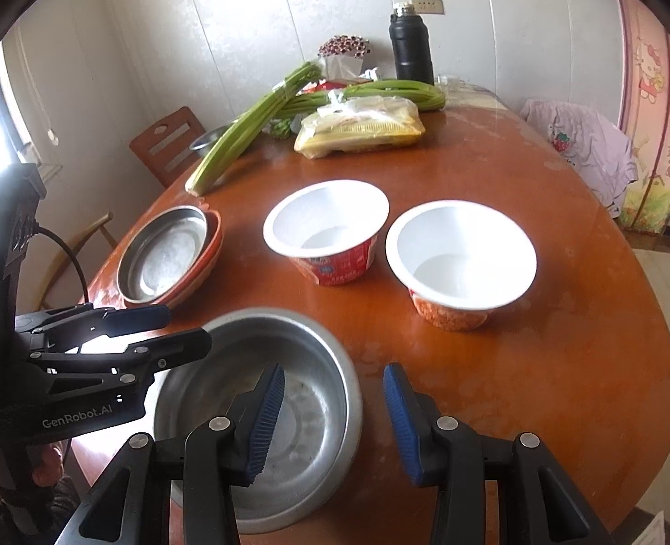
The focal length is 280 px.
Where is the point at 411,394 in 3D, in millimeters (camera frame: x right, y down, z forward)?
(27, 43, 91)

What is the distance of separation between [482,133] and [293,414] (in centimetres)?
54.4

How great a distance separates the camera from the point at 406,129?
1.282 ft

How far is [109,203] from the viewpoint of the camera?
941 millimetres

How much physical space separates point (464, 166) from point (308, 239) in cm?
25.4

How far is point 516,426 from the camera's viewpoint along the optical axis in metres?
0.13

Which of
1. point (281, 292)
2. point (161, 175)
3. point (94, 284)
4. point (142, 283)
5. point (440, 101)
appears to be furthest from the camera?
point (161, 175)

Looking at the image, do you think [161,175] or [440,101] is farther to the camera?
[161,175]

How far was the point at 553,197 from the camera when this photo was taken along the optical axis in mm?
280

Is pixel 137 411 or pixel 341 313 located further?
pixel 341 313

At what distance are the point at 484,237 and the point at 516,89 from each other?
1.17 metres

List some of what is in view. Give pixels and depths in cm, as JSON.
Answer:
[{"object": "round steel bowl", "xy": [295, 422], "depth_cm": 16.4}, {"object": "brown wooden counter", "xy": [548, 349], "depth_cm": 16.1}]

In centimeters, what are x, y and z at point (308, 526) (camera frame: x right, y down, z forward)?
(-1.6, 15.1, 11.8)

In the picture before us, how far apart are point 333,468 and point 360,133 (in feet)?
1.39

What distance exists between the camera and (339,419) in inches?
6.05

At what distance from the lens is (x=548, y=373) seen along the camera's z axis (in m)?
0.15

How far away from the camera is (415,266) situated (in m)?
0.23

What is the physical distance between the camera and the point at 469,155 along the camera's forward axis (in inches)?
14.87
